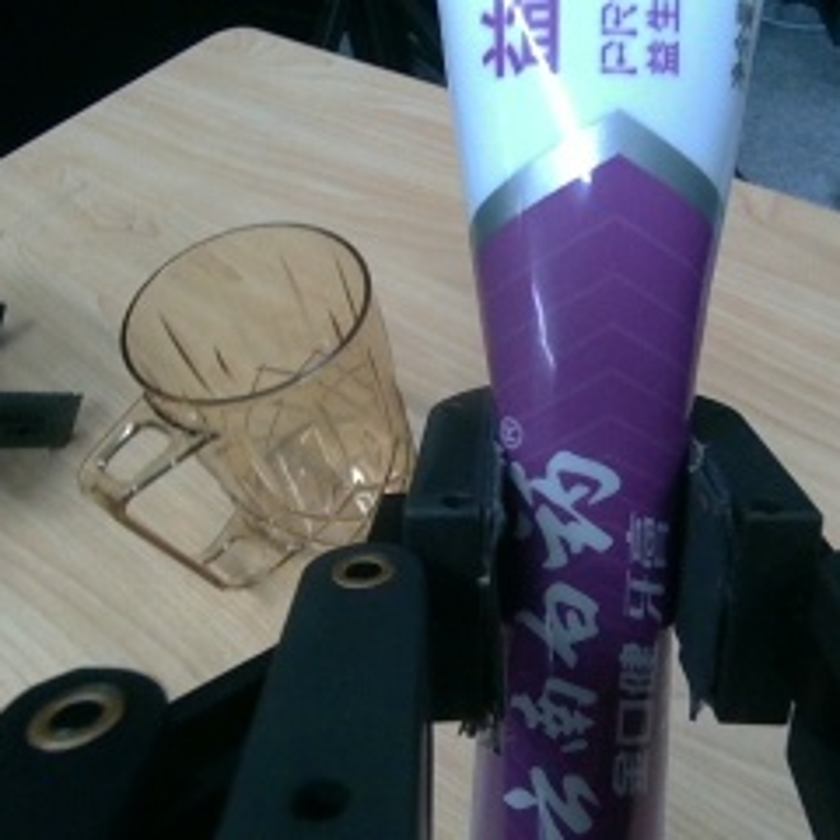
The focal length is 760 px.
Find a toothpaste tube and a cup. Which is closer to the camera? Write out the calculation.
Toothpaste tube: pixel (600, 85), depth ≈ 7.3 cm
Cup: pixel (253, 327), depth ≈ 28.4 cm
Comparison: 7.3 < 28.4
Closer to the camera: toothpaste tube
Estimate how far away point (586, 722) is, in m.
0.091
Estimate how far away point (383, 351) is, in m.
0.246
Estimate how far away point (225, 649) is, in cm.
27.0
